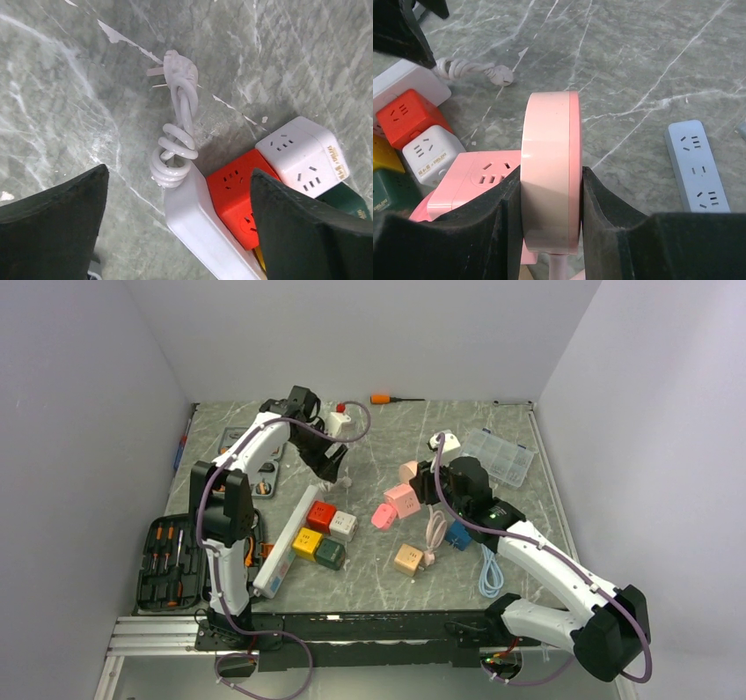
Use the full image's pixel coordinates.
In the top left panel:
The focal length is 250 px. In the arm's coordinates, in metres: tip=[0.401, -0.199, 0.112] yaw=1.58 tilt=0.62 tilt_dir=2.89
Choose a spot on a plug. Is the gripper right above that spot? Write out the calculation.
Plug: at (179, 67)
Where the gripper would land: (171, 148)
Gap right in the picture ≈ 0.010 m
Gap up in the picture ≈ 0.058 m
Picture right, in the arm's axes = (cos(yaw), sin(yaw)) = (cos(1.58), sin(1.58)) = (-0.009, 1.000)
Picture up, in the arm's axes = (-sin(yaw), cos(yaw)) = (-1.000, -0.009)
Move = gap right * picture right + gap up * picture up = 0.010 * (-0.009, 1.000) + 0.058 * (-1.000, -0.009) = (-0.058, 0.009) m
Target = tip + move = (0.401, -0.199) + (-0.058, 0.009) = (0.343, -0.190) m
Length of the move = sqrt((-0.058)^2 + 0.009^2) = 0.059 m
Lined up (within 0.02 m)? 0.059 >= 0.02, so no
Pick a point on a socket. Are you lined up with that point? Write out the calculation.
Socket: at (199, 227)
Where the gripper would land: (171, 148)
Gap right in the picture ≈ 0.017 m
Gap up in the picture ≈ -0.056 m
Picture right, in the arm's axes = (cos(yaw), sin(yaw)) = (cos(1.58), sin(1.58)) = (-0.009, 1.000)
Picture up, in the arm's axes = (-sin(yaw), cos(yaw)) = (-1.000, -0.009)
Move = gap right * picture right + gap up * picture up = 0.017 * (-0.009, 1.000) + (-0.056) * (-1.000, -0.009) = (0.056, 0.018) m
Target = tip + move = (0.401, -0.199) + (0.056, 0.018) = (0.457, -0.181) m
Length of the move = sqrt(0.056^2 + 0.018^2) = 0.059 m
Lined up (within 0.02 m)? 0.059 >= 0.02, so no
